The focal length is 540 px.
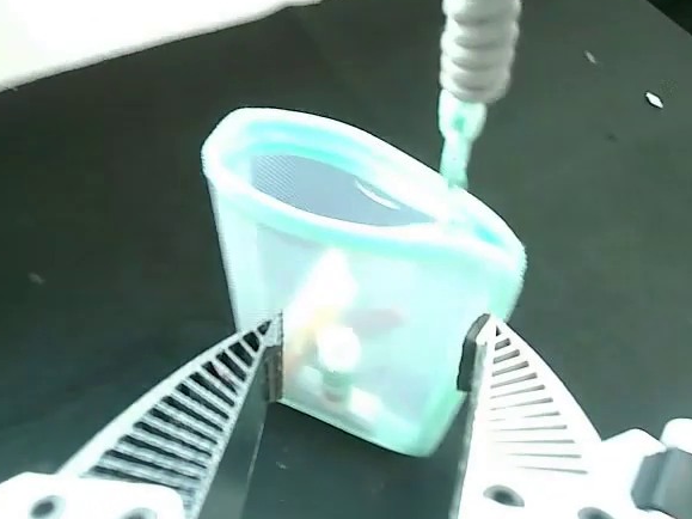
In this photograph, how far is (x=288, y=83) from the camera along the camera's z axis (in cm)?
44.4

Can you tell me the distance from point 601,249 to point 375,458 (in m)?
0.246

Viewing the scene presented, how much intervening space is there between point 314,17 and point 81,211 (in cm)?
26.3

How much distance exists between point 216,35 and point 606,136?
0.352m

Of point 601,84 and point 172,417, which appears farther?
point 601,84

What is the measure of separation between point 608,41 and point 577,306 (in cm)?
29.7

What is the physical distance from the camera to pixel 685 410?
0.401m

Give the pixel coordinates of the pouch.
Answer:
[356,252]

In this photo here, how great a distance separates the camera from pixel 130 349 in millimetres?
337

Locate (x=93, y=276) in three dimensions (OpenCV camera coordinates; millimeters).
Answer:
(-166, 11, 352)

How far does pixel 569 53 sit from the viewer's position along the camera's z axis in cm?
52.6

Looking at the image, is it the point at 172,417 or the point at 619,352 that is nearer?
the point at 172,417

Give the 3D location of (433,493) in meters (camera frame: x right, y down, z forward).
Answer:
(0.053, 0.144, 0.344)

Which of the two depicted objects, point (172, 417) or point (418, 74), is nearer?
point (172, 417)

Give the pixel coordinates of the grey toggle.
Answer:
(484, 24)

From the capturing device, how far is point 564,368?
0.395 m

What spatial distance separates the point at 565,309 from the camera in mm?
413

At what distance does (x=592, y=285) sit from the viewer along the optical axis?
0.426 m

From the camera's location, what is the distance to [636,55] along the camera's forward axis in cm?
55.0
